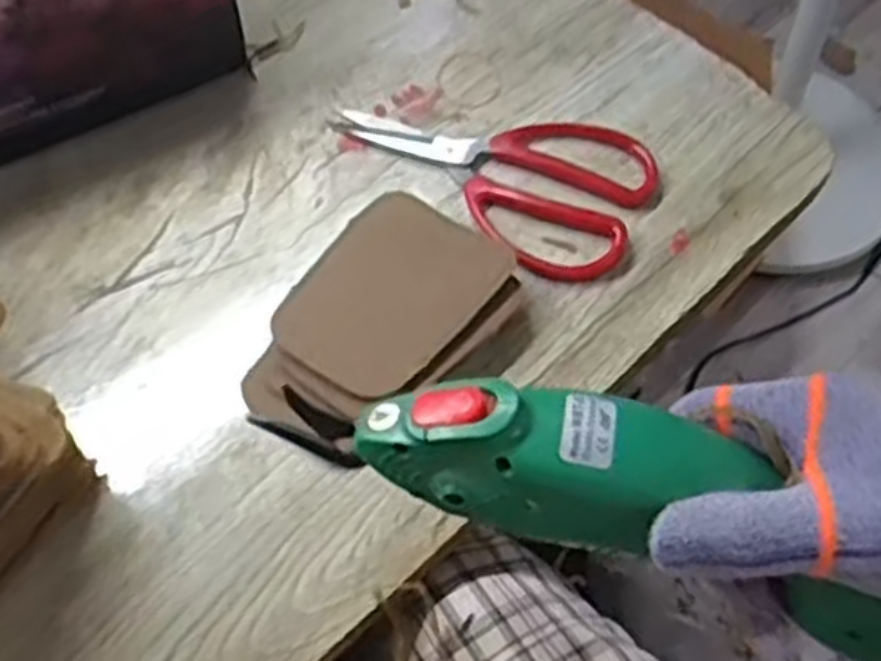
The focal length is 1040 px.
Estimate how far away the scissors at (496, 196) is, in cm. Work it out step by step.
Edge pixels: (333, 127), (645, 145)
Actual span across the view ≈ 17.8 cm
Span in pixels = √((645 - 333)² + (145 - 127)²) = 313 px
Distance from the camera = focal length · actual span / span in pixels = 1040 · 17.8 / 313 = 59.1 cm
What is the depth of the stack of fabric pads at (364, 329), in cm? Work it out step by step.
Edge pixels: (469, 227), (291, 429)
Actual span across the view ≈ 13.4 cm
Span in pixels = √((469 - 291)² + (429 - 227)²) = 269 px
Distance from the camera = focal length · actual span / span in pixels = 1040 · 13.4 / 269 = 51.8 cm
